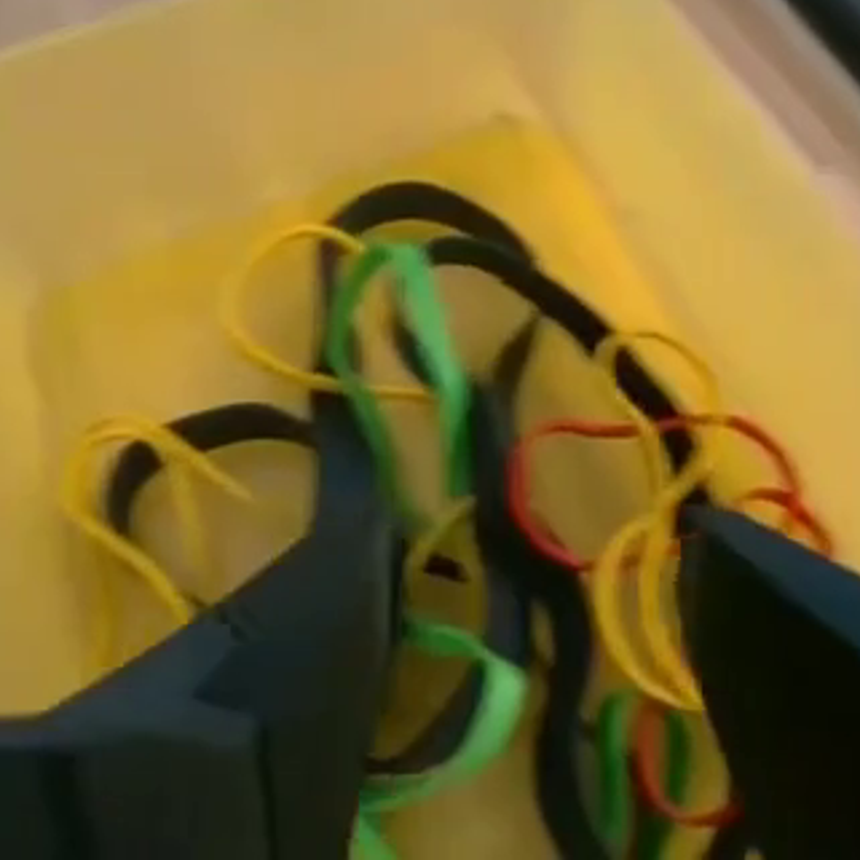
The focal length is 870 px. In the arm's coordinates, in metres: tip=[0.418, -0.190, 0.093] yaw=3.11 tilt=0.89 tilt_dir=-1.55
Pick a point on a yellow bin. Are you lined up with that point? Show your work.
Yellow bin: at (464, 54)
Going straight down, the gripper lands at: (543, 667)
Offset right in the picture ≈ -0.016 m
Offset up in the picture ≈ 0.163 m
Picture right, in the arm's axes = (cos(yaw), sin(yaw)) = (cos(3.11), sin(3.11)) = (-1.000, 0.032)
Picture up, in the arm's axes = (-sin(yaw), cos(yaw)) = (-0.032, -1.000)
Move = offset right × picture right + offset up × picture up = -0.016 × (-1.000, 0.032) + 0.163 × (-0.032, -1.000) = (0.011, -0.164) m
Target = tip + move = (0.418, -0.190) + (0.011, -0.164) = (0.429, -0.354) m
Distance to move = √(0.011² + (-0.164)²) = 0.164 m
Lined up (within 0.02 m)? 0.164 ≥ 0.02, so no
